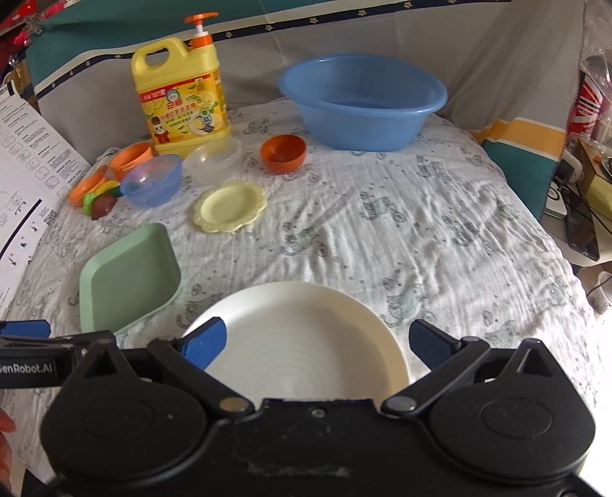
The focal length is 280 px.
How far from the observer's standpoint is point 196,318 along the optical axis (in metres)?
0.248

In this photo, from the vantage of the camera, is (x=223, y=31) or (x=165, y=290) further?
(x=223, y=31)

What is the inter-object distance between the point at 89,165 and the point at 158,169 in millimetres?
447

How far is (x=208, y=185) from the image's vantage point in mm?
379

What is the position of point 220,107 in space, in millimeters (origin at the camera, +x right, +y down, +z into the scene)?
(-159, -240, 406)

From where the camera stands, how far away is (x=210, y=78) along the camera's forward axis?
14.11 inches

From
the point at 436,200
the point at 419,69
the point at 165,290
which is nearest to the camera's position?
the point at 165,290

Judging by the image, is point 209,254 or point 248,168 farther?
point 248,168

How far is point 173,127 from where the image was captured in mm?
402

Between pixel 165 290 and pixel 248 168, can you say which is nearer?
pixel 165 290

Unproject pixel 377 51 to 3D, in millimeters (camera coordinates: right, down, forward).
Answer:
(120, -399, 450)

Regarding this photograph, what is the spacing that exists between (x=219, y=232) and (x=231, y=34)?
448 mm

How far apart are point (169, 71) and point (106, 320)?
365mm

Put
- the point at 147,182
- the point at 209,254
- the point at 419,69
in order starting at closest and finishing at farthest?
1. the point at 209,254
2. the point at 147,182
3. the point at 419,69

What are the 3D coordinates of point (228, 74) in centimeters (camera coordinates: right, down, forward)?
(-18.2, -36.7, 48.2)

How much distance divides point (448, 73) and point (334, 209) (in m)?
0.411

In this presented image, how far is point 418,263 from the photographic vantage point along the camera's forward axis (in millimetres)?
271

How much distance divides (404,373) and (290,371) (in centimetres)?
8.8

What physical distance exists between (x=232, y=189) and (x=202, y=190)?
0.048 m

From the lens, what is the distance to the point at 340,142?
402mm

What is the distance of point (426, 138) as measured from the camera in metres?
0.438

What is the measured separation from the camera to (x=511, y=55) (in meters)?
0.360

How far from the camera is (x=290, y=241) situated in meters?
0.306
